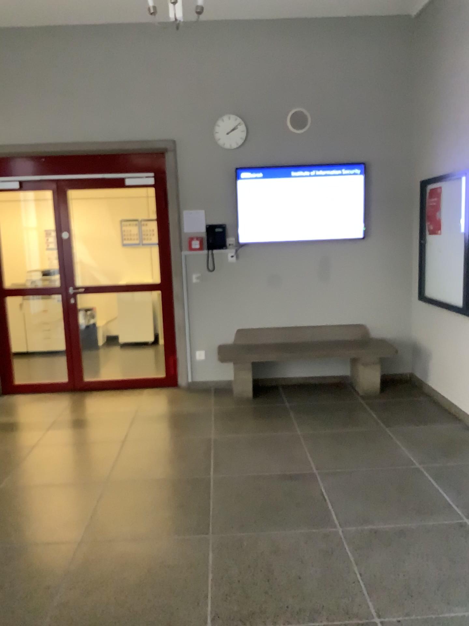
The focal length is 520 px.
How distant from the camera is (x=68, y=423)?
4496 millimetres

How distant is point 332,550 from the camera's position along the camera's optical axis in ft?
8.59

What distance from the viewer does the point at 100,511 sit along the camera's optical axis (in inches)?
121

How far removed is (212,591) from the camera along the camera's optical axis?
2369 millimetres

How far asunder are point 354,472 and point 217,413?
5.06 ft

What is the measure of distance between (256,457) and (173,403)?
4.76 feet

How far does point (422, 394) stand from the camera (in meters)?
4.74

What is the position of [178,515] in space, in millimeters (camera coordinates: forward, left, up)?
(2980, 314, -1192)

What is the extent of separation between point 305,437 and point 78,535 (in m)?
1.86

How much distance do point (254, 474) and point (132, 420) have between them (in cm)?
148

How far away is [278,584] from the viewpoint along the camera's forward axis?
2.40m

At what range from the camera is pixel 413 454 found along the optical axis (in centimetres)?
365

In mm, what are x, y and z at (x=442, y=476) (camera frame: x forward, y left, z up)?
(3322, -1323, -1081)

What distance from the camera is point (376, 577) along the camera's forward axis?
2.41 m

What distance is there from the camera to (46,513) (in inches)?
121

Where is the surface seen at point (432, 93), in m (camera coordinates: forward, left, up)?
(4.71, -1.79, 1.91)
